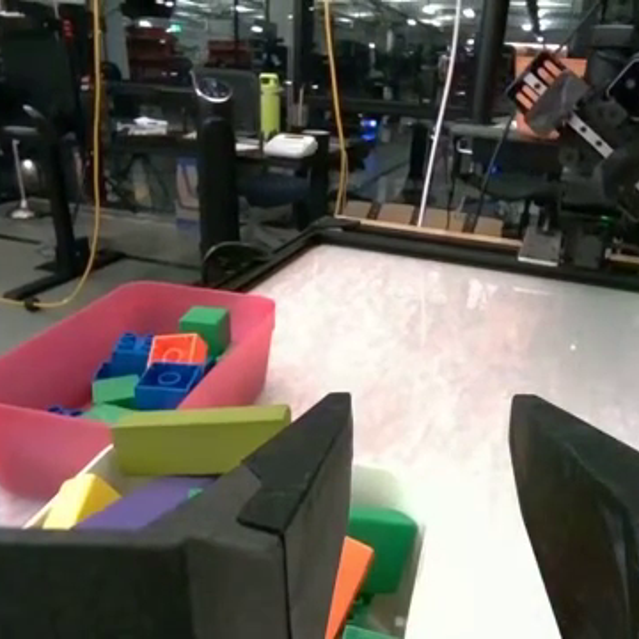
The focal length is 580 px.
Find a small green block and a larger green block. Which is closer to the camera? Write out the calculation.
Small green block: pixel (114, 391), depth ≈ 36.2 cm
Larger green block: pixel (382, 526), depth ≈ 22.7 cm
Compare the depths: 22.7 < 36.2
Answer: larger green block
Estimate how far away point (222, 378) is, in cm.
35.5
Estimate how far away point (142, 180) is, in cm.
327.4
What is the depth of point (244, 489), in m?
0.07
